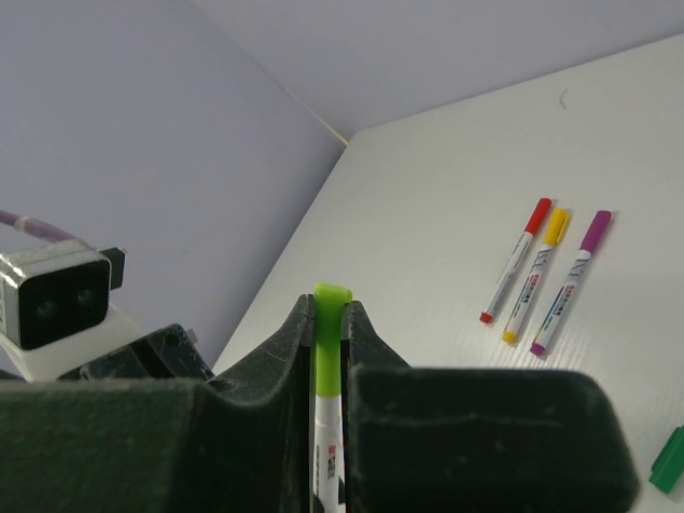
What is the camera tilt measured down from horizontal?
29°
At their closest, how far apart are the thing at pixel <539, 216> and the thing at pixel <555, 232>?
15 millimetres
